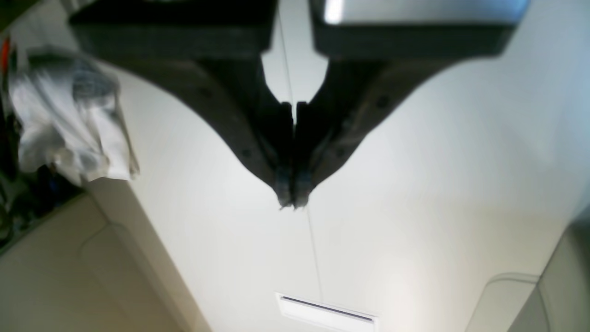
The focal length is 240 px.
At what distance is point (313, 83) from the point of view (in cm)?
27.2

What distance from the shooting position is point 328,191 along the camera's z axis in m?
0.35

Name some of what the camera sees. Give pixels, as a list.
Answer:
- bare table [415, 184]
- t-shirt [69, 120]

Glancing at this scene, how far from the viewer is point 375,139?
0.29 m

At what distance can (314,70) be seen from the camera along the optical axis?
0.27m

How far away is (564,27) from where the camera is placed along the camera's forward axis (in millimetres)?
193

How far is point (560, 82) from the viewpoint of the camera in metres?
0.22
